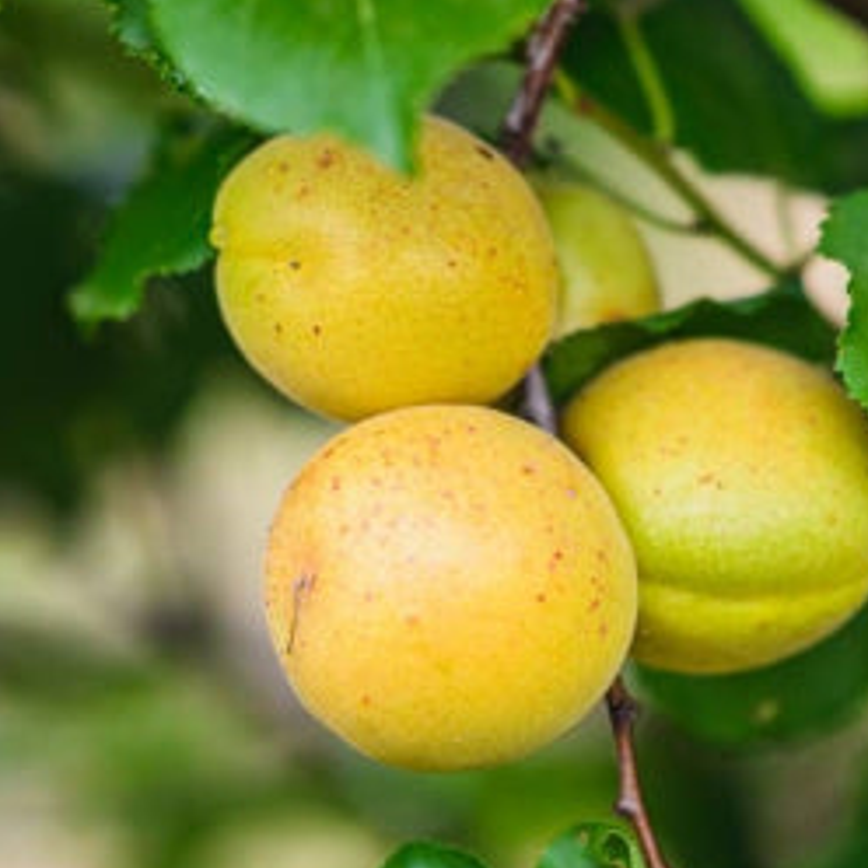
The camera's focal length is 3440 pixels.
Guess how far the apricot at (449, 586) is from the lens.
0.403 m.
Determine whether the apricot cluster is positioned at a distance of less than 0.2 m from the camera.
Nope.
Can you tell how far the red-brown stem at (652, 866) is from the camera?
0.417 m.
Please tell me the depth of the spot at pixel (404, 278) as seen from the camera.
0.420 m.
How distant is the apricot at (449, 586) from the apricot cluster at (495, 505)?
0.011 m.
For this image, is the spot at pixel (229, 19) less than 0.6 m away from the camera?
Yep.
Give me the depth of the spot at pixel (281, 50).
0.385 m.
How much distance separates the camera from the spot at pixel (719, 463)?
0.440 m.
